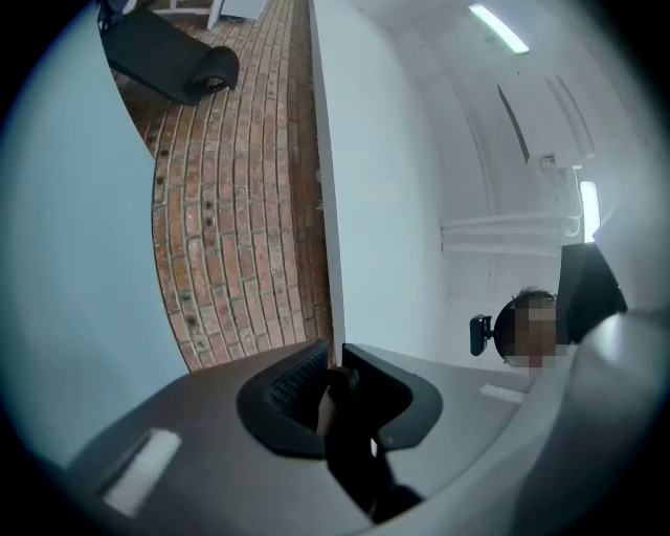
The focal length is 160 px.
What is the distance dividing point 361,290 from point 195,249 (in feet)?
2.33

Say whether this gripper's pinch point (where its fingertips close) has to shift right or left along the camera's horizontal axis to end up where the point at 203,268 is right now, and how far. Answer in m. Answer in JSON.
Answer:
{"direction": "left", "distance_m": 0.473}

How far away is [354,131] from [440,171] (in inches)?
56.15

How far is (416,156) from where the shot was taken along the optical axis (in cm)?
108.3

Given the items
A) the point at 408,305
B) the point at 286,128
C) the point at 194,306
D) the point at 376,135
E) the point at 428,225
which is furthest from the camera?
the point at 428,225

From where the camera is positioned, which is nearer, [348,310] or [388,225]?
[348,310]

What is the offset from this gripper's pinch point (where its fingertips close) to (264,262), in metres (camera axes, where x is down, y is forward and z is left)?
(-0.068, 0.496, 0.292)

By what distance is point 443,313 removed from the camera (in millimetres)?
1747

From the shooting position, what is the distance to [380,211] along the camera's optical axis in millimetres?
807

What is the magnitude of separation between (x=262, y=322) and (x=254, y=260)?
26.6 centimetres

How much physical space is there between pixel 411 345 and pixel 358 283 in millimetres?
972

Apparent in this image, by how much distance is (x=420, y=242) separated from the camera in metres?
1.15

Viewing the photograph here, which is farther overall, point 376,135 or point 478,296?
point 478,296

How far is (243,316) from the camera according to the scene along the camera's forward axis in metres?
0.56

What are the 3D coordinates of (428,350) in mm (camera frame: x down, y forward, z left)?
(993, 1570, -1103)

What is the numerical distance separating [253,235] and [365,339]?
749mm

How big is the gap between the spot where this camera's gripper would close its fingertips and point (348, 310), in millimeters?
617

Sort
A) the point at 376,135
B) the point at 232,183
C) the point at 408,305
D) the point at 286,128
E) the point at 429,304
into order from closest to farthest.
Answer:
1. the point at 232,183
2. the point at 286,128
3. the point at 376,135
4. the point at 408,305
5. the point at 429,304

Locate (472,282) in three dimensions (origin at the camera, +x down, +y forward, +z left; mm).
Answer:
(188, 1480, -1590)

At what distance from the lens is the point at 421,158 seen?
3.775 feet

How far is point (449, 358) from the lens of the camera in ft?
5.76

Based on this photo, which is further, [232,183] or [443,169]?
[443,169]

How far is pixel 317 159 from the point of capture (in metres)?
0.71

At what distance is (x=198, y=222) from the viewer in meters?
0.44

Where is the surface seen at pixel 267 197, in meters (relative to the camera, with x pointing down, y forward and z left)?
(-0.282, 0.591, 0.276)

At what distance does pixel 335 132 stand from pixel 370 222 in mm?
462

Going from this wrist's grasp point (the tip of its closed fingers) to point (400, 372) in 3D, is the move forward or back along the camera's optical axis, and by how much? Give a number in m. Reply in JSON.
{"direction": "back", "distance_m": 0.044}
